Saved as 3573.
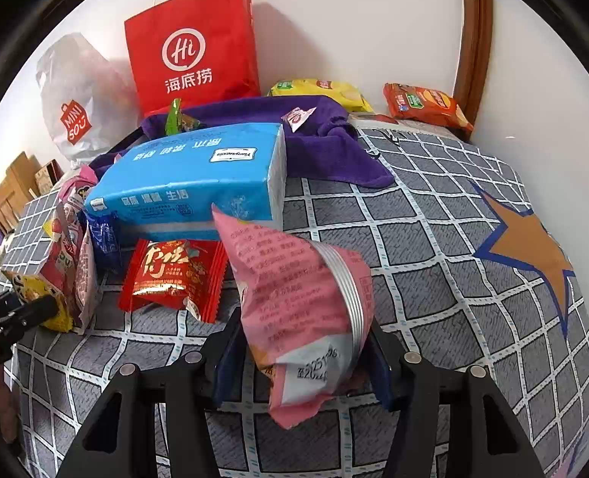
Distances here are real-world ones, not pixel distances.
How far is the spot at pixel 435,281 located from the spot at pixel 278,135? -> 145 mm
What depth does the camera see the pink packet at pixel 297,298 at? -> 79 mm
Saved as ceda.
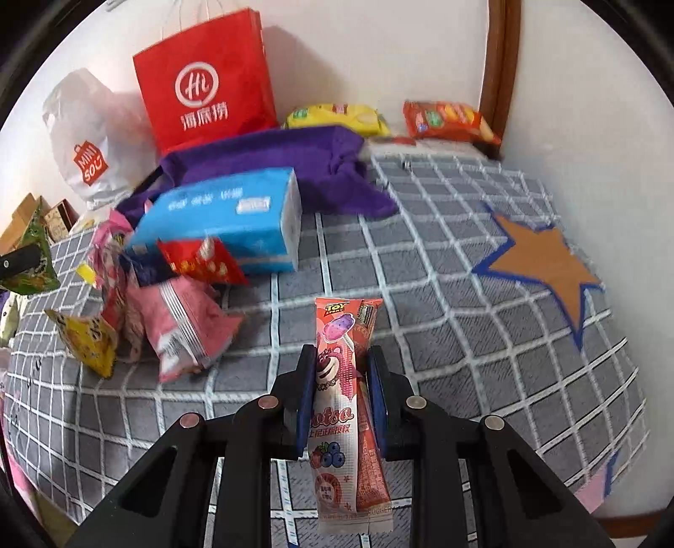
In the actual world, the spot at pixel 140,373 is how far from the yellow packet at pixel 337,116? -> 463 mm
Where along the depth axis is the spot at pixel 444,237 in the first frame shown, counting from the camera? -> 153 mm
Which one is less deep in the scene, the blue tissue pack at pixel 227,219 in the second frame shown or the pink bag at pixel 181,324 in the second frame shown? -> the pink bag
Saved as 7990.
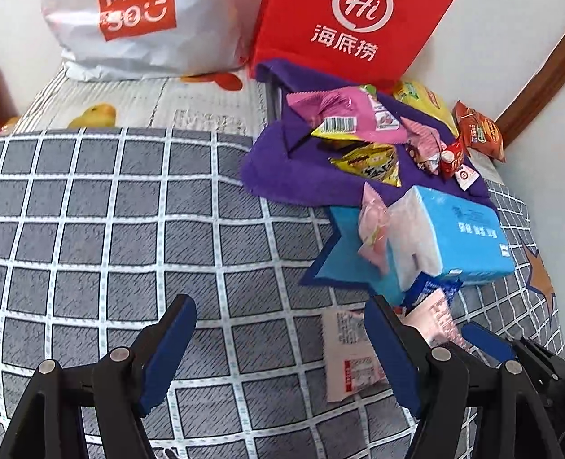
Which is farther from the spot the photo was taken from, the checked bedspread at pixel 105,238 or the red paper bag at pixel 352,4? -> the red paper bag
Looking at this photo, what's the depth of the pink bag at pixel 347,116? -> 253 mm
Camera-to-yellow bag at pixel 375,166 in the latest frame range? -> 256 mm
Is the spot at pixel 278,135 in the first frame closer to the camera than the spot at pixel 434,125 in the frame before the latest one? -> yep
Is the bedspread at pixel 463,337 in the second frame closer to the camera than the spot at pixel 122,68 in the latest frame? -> yep
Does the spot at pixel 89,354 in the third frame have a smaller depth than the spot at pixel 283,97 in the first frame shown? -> yep
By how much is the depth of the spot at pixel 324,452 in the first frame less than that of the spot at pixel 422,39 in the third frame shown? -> 221 mm
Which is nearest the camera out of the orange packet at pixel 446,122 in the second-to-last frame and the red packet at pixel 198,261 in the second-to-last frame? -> the red packet
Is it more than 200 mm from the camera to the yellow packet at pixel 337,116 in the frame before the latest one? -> yep
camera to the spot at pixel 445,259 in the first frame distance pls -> 139 mm
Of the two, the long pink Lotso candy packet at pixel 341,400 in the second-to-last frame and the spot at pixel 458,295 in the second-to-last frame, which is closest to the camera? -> the long pink Lotso candy packet at pixel 341,400 in the second-to-last frame
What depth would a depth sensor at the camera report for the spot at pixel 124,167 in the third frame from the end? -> 142 mm
